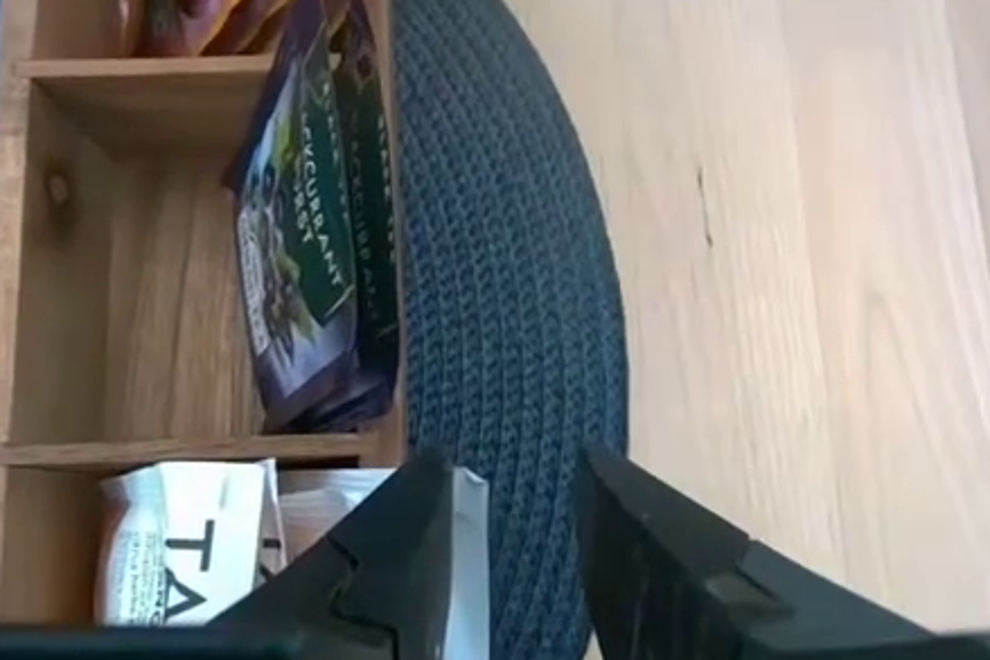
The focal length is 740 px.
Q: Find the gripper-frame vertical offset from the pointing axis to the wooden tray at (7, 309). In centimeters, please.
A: According to the wrist camera, the wooden tray at (7, 309) sits relative to the claw's center line at 1.9 cm up.
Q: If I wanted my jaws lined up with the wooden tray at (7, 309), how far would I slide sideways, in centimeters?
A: Seen from the wrist camera, the wooden tray at (7, 309) is offset from the fingertips by 9.2 cm left.
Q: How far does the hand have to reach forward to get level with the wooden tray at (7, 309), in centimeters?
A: To be level with the wooden tray at (7, 309), the gripper must still advance 3.7 cm.
